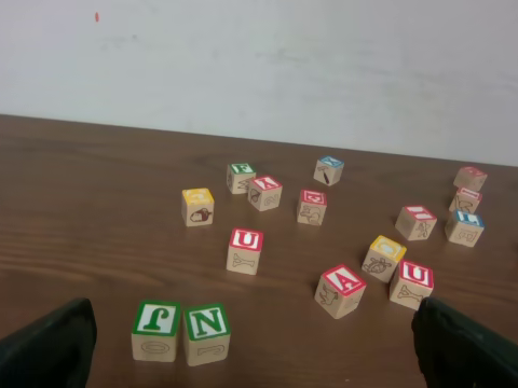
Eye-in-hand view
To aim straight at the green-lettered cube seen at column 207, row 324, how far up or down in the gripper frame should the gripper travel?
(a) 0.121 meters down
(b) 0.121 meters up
a

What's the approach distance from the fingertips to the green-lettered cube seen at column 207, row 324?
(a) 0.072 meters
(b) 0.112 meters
b

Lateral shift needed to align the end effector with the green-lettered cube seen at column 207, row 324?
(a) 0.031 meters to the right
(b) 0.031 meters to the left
b

